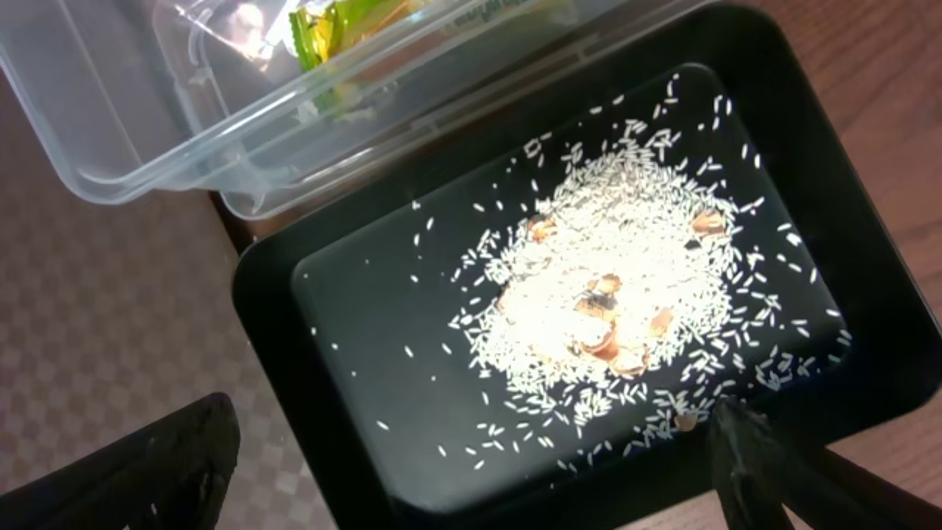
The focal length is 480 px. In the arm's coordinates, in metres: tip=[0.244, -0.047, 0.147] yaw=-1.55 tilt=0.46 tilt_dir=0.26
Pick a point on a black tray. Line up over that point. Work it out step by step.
Black tray: pixel (305, 271)
Spot straight below the gripper: (502, 336)
Gap right in the image ≈ -0.108 m
Gap up in the image ≈ 0.033 m
Image right, in the arm's axes = (cos(yaw), sin(yaw)) = (cos(-1.55), sin(-1.55)) = (0.021, -1.000)
Image up, in the arm's axes = (-sin(yaw), cos(yaw)) = (1.000, 0.021)
Move = gap right × image right + gap up × image up = -0.108 × (0.021, -1.000) + 0.033 × (1.000, 0.021) = (0.031, 0.109) m
Target = tip + move = (0.244, -0.047) + (0.031, 0.109) = (0.275, 0.062) m
Length of the move = √(0.031² + 0.109²) = 0.113 m
Lined up before the move (within 0.02 m)? 0.113 ≥ 0.02, so no
